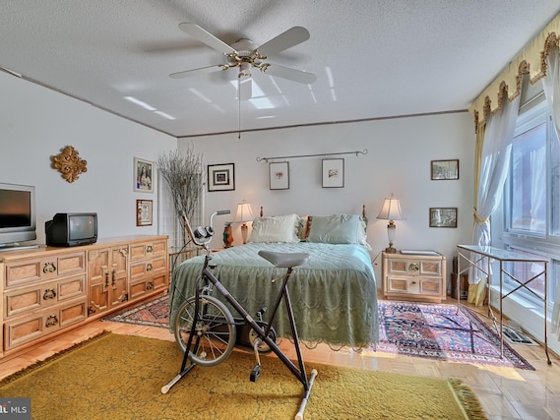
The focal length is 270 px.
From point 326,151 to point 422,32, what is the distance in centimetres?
231

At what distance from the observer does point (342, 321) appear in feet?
6.63

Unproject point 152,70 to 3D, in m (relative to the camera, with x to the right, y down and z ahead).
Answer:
(-1.24, -1.35, 2.65)

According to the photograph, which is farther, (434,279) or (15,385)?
(434,279)

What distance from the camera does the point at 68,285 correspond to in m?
2.62

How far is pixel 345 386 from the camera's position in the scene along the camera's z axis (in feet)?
6.05

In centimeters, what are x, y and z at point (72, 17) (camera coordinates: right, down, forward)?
(-146, -135, 191)

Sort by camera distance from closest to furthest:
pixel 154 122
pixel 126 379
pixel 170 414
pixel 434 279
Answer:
pixel 170 414, pixel 126 379, pixel 434 279, pixel 154 122

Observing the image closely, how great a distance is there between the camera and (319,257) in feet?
8.16

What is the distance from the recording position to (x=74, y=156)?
321 centimetres

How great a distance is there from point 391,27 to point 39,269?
346 cm

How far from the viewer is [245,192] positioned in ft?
15.5

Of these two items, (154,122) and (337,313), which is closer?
(337,313)

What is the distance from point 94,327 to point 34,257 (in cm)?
96

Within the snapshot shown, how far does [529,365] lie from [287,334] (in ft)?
5.90

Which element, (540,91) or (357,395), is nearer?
(357,395)

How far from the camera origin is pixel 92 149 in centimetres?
349

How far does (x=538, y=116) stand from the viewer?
2.65 m

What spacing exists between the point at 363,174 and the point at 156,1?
327cm

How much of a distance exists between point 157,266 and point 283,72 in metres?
2.97

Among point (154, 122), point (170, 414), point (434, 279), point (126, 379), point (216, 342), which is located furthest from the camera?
point (154, 122)

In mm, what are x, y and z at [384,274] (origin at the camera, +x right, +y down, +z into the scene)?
(1372, 855, 3635)

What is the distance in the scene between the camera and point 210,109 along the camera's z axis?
12.2ft
